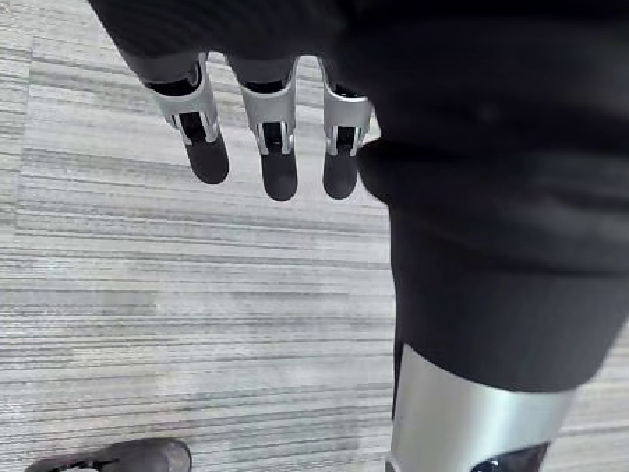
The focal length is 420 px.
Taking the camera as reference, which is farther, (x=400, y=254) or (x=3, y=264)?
(x=3, y=264)

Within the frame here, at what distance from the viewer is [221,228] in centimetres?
63.9

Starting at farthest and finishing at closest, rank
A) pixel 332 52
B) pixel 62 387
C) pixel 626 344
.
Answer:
pixel 626 344 > pixel 62 387 > pixel 332 52

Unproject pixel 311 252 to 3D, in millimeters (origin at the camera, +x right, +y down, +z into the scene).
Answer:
(-3, 26, 669)

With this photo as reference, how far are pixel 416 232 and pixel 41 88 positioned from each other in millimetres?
704

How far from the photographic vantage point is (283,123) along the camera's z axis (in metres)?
0.148

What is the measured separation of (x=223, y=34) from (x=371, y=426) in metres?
0.644

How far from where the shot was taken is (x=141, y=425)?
547 mm

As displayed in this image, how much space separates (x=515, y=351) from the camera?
6.0 centimetres

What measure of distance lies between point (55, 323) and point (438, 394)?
0.593 metres

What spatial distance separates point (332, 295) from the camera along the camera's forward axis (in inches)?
25.97

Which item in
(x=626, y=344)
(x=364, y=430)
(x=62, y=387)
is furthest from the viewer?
(x=626, y=344)

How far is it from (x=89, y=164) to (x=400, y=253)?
24.97 inches

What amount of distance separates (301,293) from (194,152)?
1.605 feet

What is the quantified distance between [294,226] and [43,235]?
0.324 meters

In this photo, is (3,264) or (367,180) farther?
(3,264)

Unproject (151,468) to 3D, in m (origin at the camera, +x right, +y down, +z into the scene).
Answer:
(-0.196, 0.283, 0.530)

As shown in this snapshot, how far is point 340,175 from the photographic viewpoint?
0.159m

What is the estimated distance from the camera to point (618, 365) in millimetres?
800

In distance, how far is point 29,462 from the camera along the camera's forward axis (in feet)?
1.672

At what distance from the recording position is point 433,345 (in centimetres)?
6.6

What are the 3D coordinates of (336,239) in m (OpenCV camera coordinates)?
(0.038, 0.006, 0.687)

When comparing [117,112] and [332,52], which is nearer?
[332,52]
